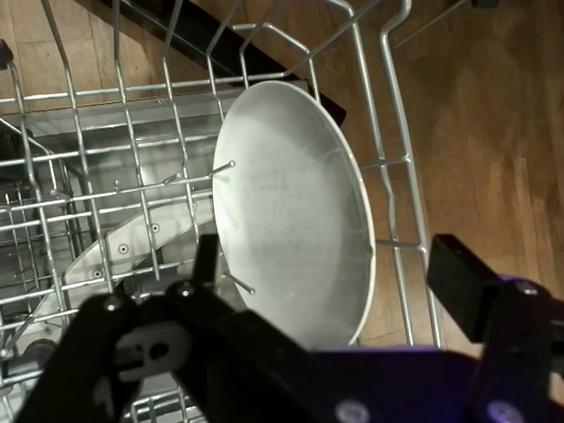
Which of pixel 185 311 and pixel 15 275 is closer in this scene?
pixel 185 311

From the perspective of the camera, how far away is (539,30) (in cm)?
131.7

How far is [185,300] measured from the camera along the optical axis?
111mm

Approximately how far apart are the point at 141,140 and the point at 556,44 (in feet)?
4.157

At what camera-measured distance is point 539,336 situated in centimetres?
9.6

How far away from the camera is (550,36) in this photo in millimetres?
1331

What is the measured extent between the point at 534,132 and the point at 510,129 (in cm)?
8.5

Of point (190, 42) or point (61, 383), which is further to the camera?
point (190, 42)

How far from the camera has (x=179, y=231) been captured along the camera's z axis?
405 mm

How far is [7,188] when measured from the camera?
0.604 meters

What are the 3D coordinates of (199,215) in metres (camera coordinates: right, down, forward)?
(-0.080, 0.004, 0.412)

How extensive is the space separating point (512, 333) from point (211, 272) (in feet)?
0.256

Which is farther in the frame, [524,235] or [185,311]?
[524,235]

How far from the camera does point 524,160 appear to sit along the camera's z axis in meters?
1.311

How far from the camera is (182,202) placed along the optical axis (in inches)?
15.94

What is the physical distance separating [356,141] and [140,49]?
0.561 m

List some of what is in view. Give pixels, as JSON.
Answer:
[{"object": "white round plate", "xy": [293, 206]}]

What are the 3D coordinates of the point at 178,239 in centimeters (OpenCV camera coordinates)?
(-9.9, 2.7, 40.5)
